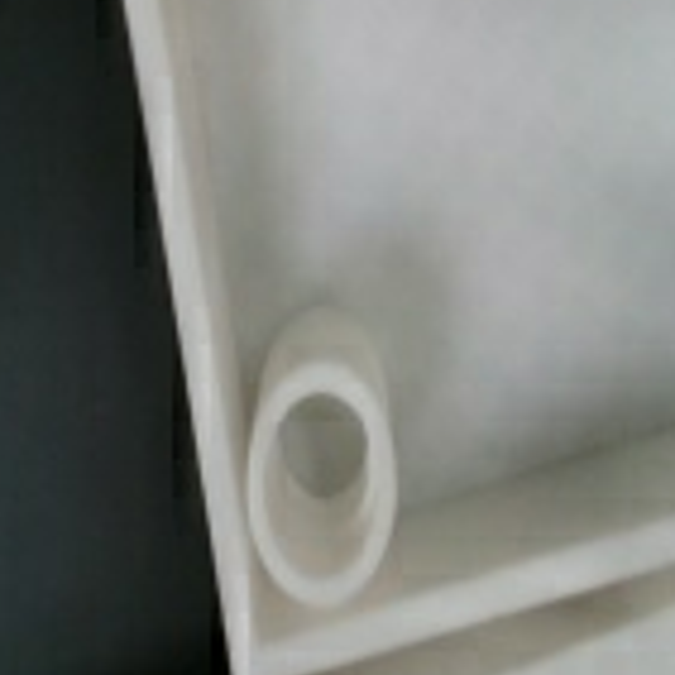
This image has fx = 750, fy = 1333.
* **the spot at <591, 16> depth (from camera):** 17.9 centimetres.
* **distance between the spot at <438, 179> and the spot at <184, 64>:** 6.2 centimetres.
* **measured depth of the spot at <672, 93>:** 18.2 centimetres.
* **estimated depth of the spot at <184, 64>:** 16.6 centimetres.
